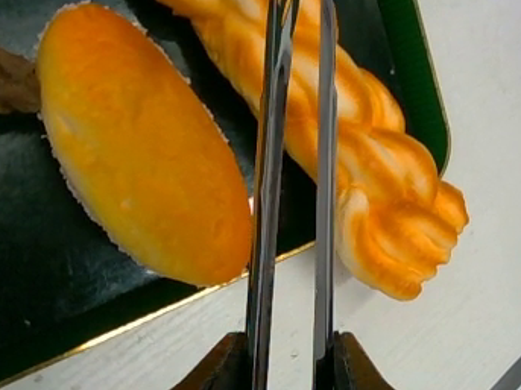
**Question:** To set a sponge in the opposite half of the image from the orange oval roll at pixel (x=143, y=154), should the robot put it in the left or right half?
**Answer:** right

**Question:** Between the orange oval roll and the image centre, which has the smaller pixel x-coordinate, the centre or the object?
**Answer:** the object

